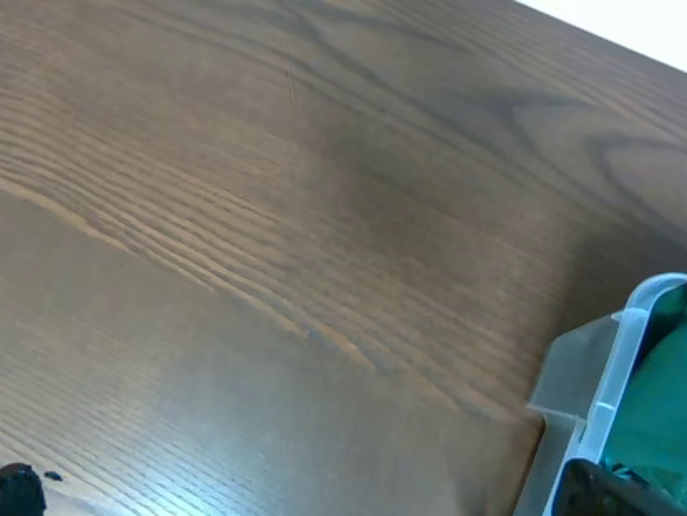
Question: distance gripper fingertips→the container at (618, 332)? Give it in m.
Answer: 0.276 metres.

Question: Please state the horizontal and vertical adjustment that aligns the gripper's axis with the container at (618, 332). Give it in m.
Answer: Right 0.185 metres, down 0.075 metres.

